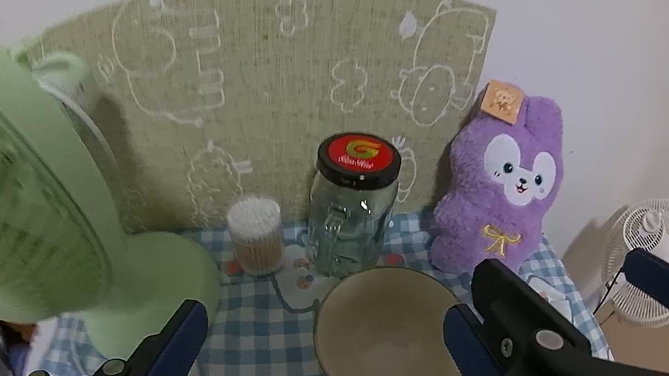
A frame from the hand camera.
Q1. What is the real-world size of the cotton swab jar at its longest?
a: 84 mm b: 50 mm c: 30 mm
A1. a: 84 mm

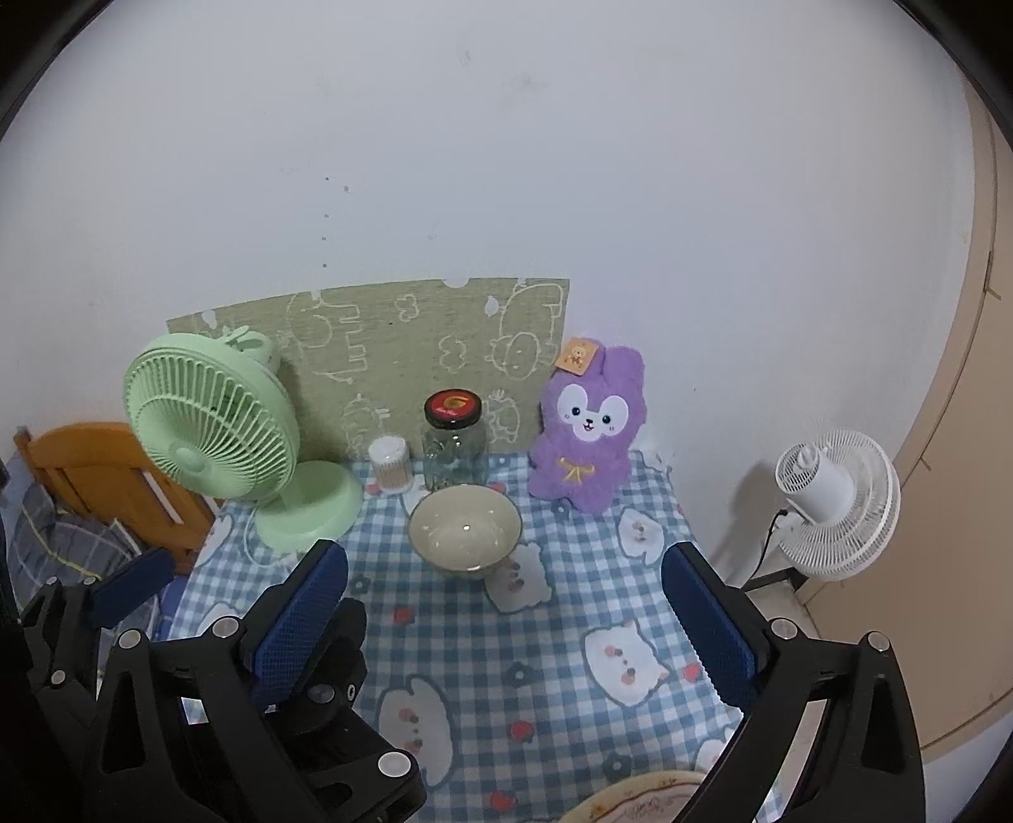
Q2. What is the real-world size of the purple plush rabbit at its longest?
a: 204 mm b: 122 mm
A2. a: 204 mm

